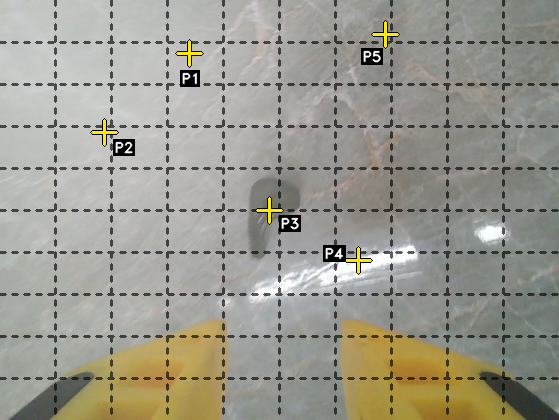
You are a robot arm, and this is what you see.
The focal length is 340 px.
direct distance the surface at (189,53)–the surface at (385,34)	5.7cm
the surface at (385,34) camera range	9.1cm
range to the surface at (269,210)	11.1cm
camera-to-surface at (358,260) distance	12.2cm
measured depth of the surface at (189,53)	10.2cm
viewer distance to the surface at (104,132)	11.8cm
